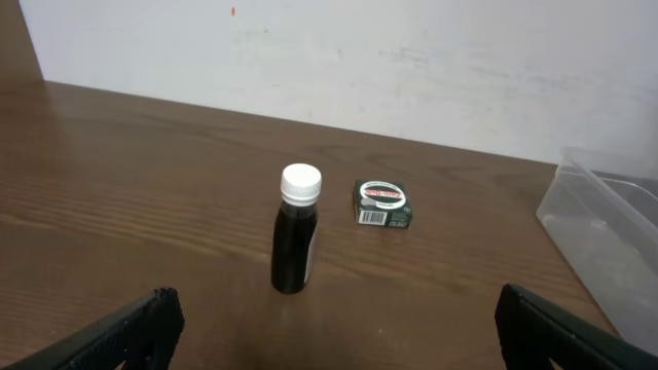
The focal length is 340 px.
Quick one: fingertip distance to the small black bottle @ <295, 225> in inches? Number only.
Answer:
6.5
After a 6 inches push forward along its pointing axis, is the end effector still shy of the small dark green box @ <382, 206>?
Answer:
Yes
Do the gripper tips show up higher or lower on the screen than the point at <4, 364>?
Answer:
Higher
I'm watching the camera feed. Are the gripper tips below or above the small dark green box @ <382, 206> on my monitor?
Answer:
Below
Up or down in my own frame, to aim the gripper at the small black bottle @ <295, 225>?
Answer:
down
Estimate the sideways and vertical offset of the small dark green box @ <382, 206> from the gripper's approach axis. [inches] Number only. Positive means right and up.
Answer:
[2.3, -4.6]
